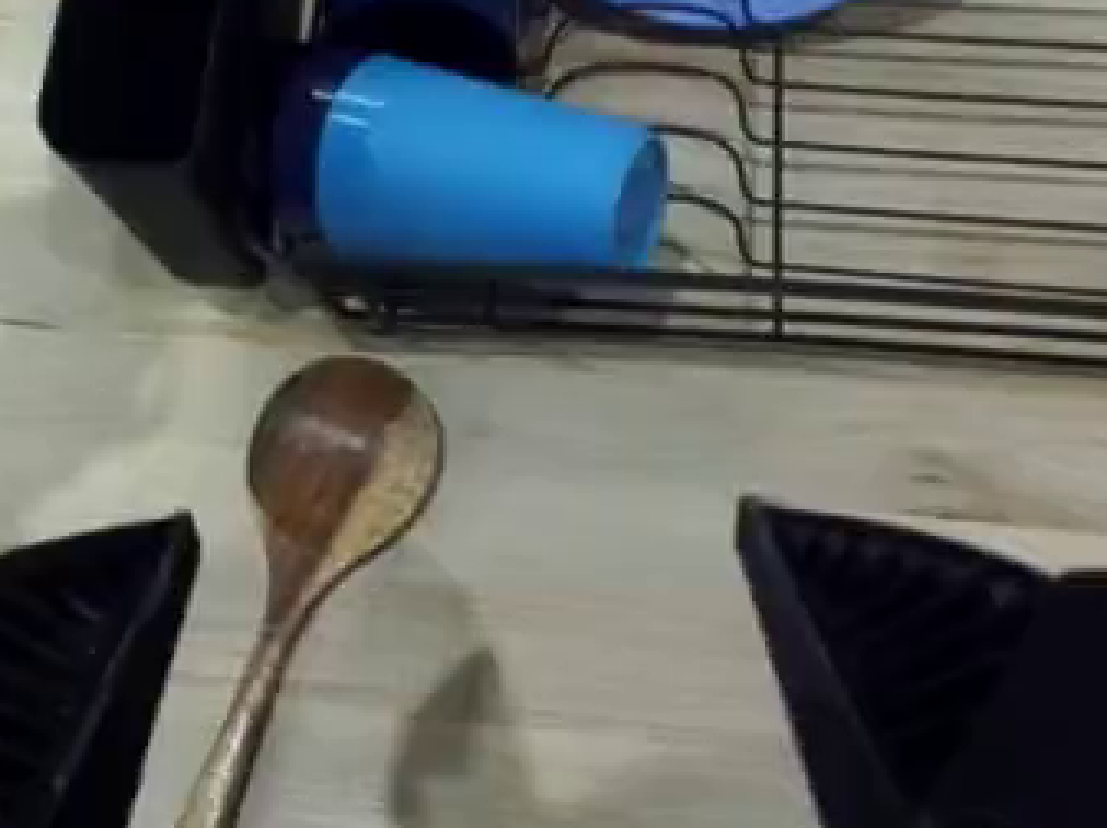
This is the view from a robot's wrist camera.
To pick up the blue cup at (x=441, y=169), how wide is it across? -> The blue cup at (x=441, y=169) measures 6.0 cm across.
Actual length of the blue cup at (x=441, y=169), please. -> The longest visible dimension of the blue cup at (x=441, y=169) is 13.0 cm.
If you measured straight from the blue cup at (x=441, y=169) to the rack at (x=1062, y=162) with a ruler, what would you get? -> The distance separating the blue cup at (x=441, y=169) and the rack at (x=1062, y=162) is roughly 26.4 cm.
